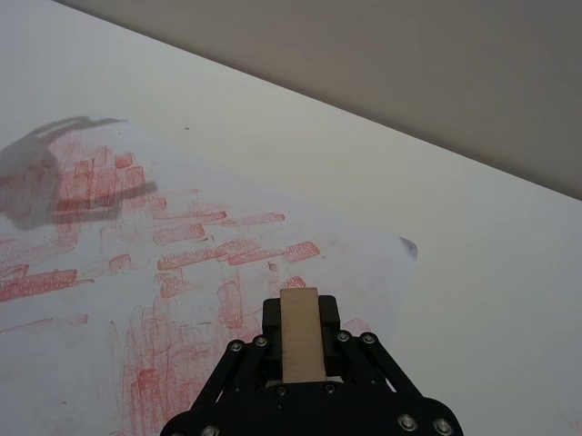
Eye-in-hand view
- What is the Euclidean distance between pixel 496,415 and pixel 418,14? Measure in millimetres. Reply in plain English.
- The real-world distance between pixel 496,415 and pixel 418,14 is approximately 266 mm.
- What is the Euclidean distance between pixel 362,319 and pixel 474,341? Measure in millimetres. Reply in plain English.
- The real-world distance between pixel 362,319 and pixel 474,341 is approximately 64 mm.
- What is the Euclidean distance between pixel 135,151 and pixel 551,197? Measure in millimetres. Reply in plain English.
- The real-world distance between pixel 135,151 and pixel 551,197 is approximately 318 mm.
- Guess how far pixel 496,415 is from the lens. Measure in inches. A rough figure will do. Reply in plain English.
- From the lens, pixel 496,415 is about 7 in away.
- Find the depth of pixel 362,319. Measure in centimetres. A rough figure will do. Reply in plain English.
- Pixel 362,319 appears at a camera distance of 20 cm.
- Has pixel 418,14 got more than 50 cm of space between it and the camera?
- no
